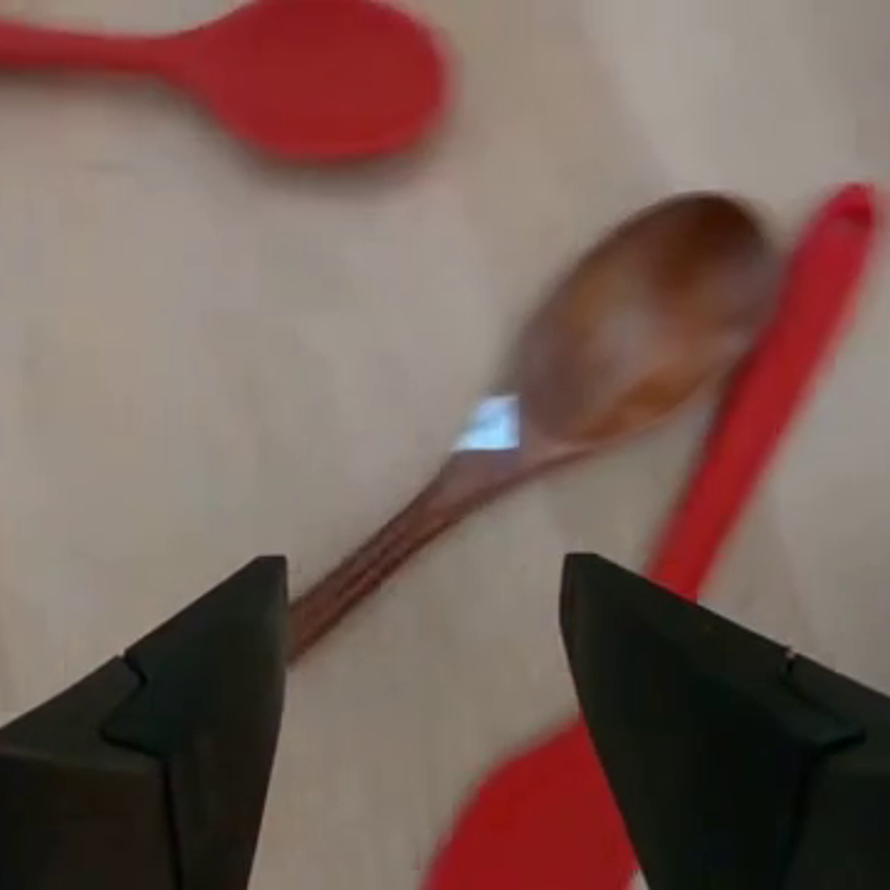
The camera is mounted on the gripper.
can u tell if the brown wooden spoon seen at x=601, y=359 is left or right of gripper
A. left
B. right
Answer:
B.
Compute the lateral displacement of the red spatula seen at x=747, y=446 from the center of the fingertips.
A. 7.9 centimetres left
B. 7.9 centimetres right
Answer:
B.
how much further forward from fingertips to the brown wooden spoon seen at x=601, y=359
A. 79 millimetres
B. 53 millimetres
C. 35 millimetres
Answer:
A.
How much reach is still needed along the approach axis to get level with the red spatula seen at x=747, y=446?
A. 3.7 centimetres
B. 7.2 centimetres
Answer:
B.
